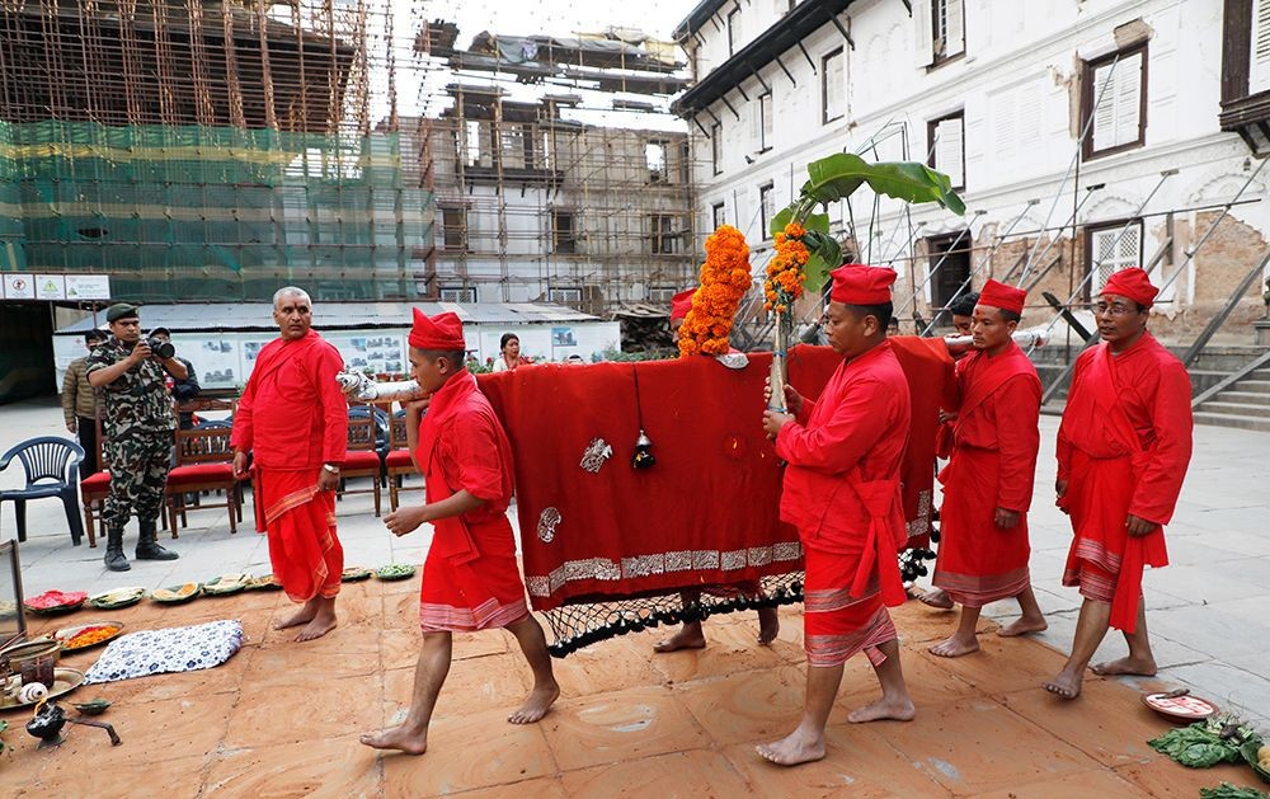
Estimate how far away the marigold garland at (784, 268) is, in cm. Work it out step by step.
Opposite edges: (796, 221), (780, 315)
Physical span ≈ 38.2 cm
Apparent span = √((796 − 780)² + (315 − 221)²) = 95 px
Focal length ≈ 760 px
Distance from the camera = focal length × physical span / apparent span = 760 × 38.2 / 95 = 305.6 cm
